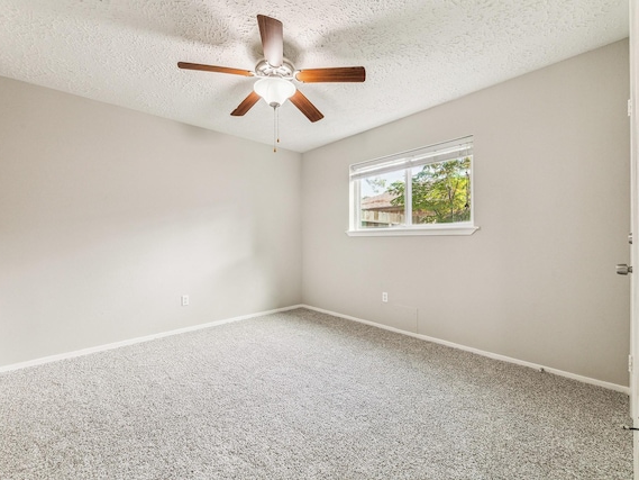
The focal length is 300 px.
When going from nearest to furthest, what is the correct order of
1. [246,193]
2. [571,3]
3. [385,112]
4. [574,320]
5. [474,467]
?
[474,467] → [571,3] → [574,320] → [385,112] → [246,193]

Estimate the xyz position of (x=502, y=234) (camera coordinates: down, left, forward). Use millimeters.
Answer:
(-47, -1487, 2525)

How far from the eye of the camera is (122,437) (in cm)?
152

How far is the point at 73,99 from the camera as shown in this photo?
259cm

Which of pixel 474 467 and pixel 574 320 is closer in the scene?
pixel 474 467

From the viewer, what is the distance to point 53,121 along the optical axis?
2.49 m

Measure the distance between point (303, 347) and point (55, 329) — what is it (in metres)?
2.13

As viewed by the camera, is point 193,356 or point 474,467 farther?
point 193,356

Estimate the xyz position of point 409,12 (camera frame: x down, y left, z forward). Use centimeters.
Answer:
(-130, -51, 175)

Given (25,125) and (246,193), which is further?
(246,193)

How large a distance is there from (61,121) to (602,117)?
414 centimetres

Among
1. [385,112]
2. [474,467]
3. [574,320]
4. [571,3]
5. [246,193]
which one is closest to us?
[474,467]

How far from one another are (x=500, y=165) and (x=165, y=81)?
282 cm

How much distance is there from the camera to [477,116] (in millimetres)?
2664

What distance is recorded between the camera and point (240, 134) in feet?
12.0

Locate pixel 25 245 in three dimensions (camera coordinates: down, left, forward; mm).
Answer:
(44, 2381, 2353)

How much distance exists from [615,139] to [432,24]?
1.41m

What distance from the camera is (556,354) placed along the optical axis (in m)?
2.27

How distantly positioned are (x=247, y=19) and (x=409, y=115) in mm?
1914

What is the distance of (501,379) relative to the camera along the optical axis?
2189 mm

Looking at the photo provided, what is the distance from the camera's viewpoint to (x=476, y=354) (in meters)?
2.63

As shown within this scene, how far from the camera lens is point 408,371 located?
2.32 m

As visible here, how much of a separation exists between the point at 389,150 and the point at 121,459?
3.28 metres
